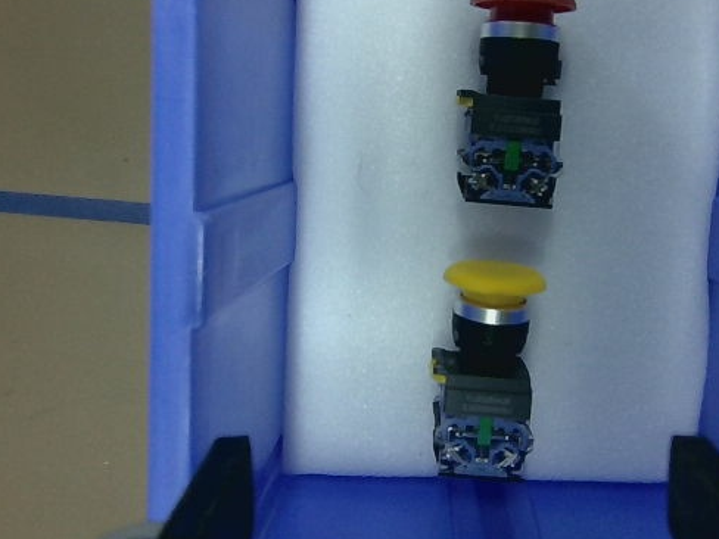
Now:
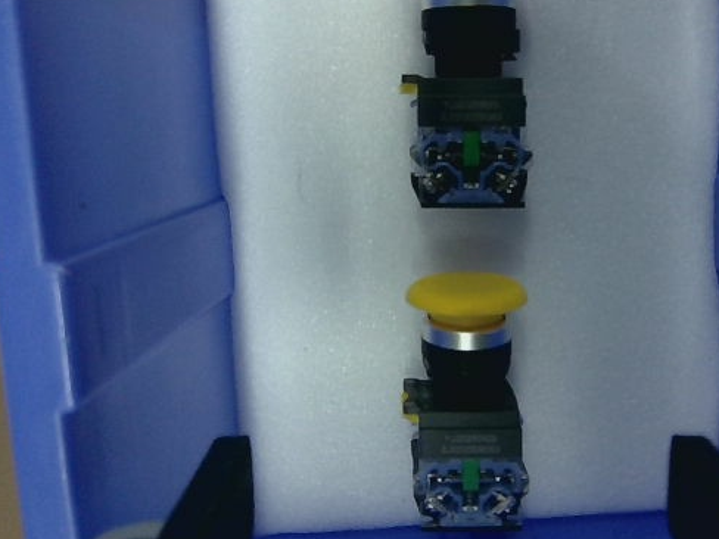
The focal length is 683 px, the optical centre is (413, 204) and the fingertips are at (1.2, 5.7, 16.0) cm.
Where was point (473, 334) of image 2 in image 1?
[498, 311]
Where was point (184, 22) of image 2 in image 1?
[281, 29]
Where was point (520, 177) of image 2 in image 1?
[550, 183]
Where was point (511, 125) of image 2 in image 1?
[547, 139]
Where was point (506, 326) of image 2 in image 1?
[526, 308]
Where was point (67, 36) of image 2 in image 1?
[219, 39]
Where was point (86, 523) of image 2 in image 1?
[195, 428]
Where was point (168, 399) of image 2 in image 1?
[247, 340]
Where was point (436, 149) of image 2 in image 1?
[483, 153]
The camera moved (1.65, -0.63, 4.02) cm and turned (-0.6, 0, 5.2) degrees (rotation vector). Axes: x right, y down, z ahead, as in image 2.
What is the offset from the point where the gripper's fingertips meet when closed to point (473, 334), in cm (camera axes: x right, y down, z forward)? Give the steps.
In image 1: (498, 311)
Lens distortion: small
Corrected for the turn = (498, 311) rotated by (0.6, 0, -5.2) degrees = (507, 296)
Parallax in y = 296 - 334 = -38 px
Pixels from centre = 296 - 204 = 92 px
Depth = (focal length · move down - pixels from centre · move ahead) / parallax = (683 · (-0.63) - 92 · 4.02) / (-38) = (-430.29 - 369.84) / (-38) = -800.13 / (-38) = 21.1 cm
Right of the camera = (x - centre x) · depth / focal length = (473 - 413) · 21.1 / 683 = 1.9 cm
Down from the camera = (y - centre y) · depth / focal length = (334 - 204) · 21.1 / 683 = 4.0 cm
Offset = (right, down, depth) - fingertips = (1.9, 4.0, 21.1) - (1.2, 5.7, 16.0) = (0.7, -1.7, 5.1) cm
Between the fingers? no
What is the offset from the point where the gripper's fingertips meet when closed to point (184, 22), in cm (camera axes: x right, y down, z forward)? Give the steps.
In image 1: (281, 29)
Lens distortion: small
Corrected for the turn = (281, 29) rotated by (0.6, 0, -5.2) degrees = (265, 34)
Parallax in x = 265 - 184 = 81 px
Pixels from centre = 265 - 413 = -148 px
Depth = (focal length · move right - pixels from centre · move ahead) / parallax = (683 · 1.65 - (-148) · 4.02) / 81 = (1126.95 - (-594.96)) / 81 = 1721.91 / 81 = 21.3 cm
Right of the camera = (x - centre x) · depth / focal length = (184 - 413) · 21.3 / 683 = -7.1 cm
Down from the camera = (y - centre y) · depth / focal length = (22 - 204) · 21.3 / 683 = -5.7 cm
Offset = (right, down, depth) - fingertips = (-7.1, -5.7, 21.3) - (1.2, 5.7, 16.0) = (-8.3, -11.4, 5.3) cm
Between the fingers? no
